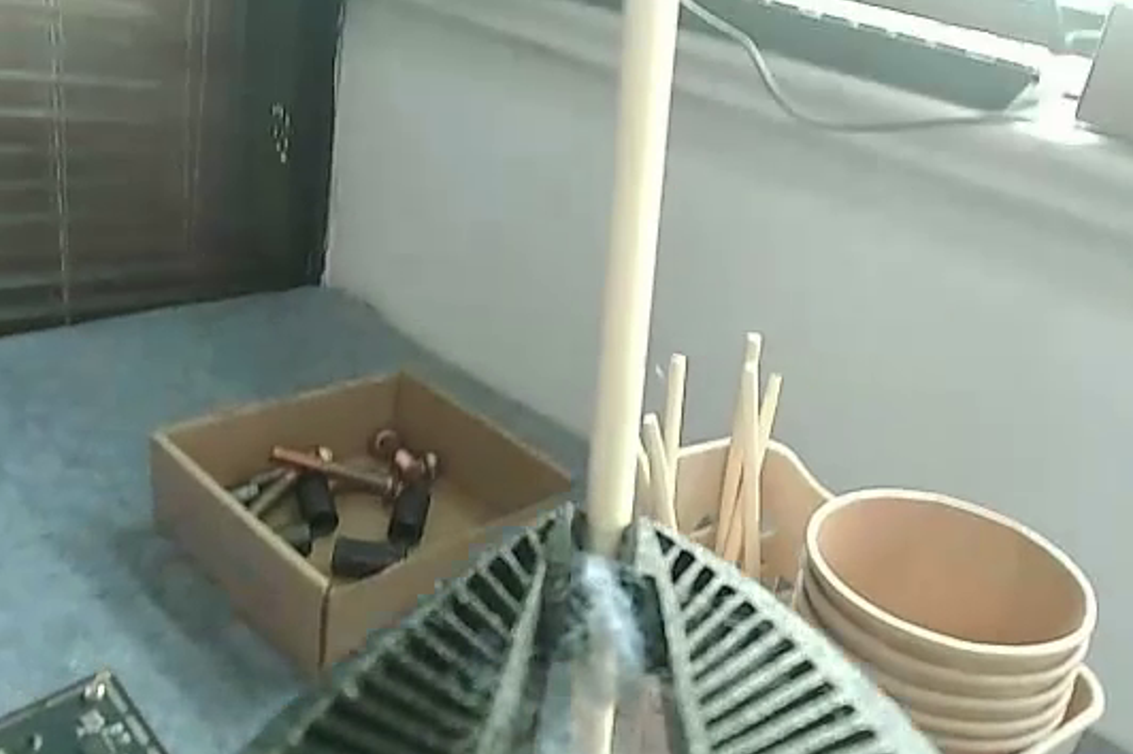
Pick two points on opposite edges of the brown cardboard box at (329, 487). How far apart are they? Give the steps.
Actual span ≈ 15.9 cm
Edges: (212, 574), (449, 400)
Span in pixels = √((449 − 212)² + (574 − 400)²) = 294 px
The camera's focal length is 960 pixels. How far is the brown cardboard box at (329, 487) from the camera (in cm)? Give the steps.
Distance = focal length × actual span ÷ span in pixels = 960 × 15.9 ÷ 294 = 51.9 cm
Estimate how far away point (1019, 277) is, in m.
0.471
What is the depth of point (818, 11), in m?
0.475
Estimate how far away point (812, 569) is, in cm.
24.4
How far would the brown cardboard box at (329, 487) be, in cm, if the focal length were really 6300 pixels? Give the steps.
Distance = focal length × actual span ÷ span in pixels = 6300 × 15.9 ÷ 294 = 340.7 cm
